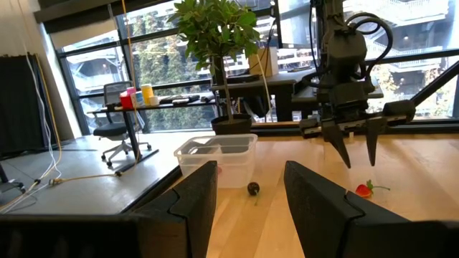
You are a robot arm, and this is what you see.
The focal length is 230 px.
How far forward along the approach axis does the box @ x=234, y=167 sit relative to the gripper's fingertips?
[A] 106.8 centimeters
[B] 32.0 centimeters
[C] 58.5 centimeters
[B]
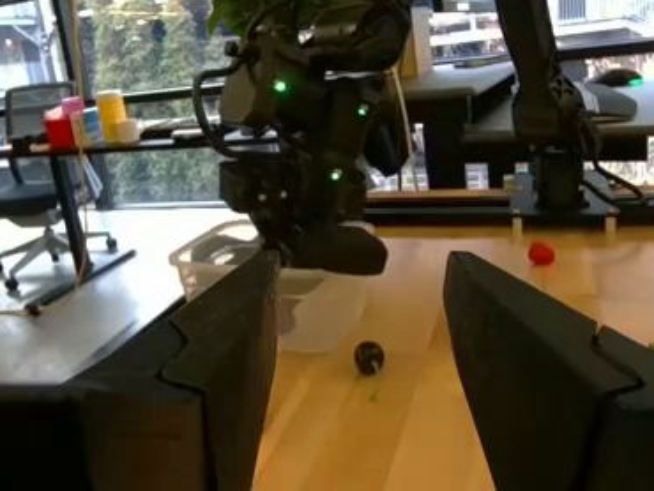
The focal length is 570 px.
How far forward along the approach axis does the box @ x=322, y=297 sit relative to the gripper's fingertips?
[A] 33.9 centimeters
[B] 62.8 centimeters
[A]
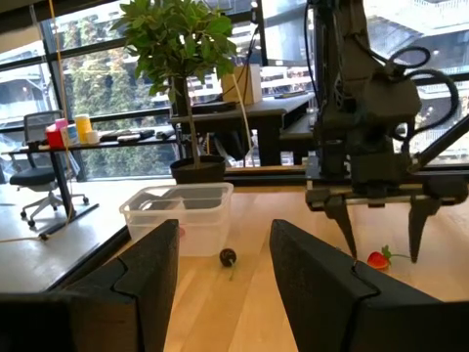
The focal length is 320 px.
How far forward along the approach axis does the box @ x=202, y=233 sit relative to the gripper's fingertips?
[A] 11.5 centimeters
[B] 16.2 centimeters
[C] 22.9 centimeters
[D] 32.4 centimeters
[D]
